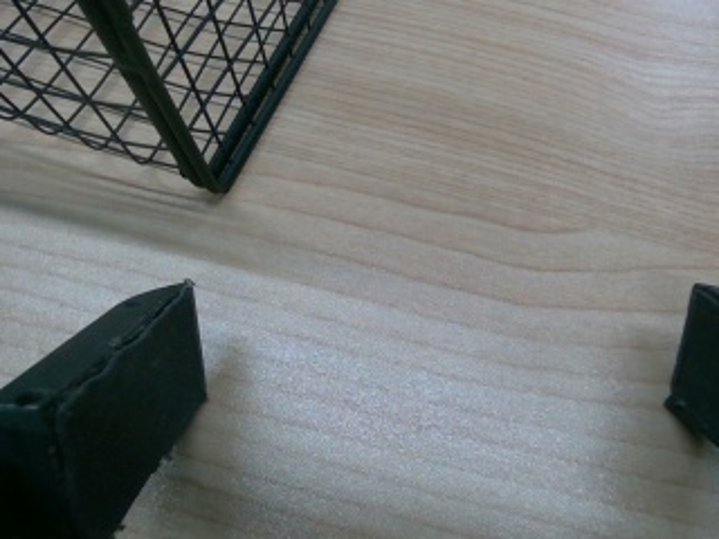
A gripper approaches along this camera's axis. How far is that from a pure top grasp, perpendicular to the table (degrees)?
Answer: 27
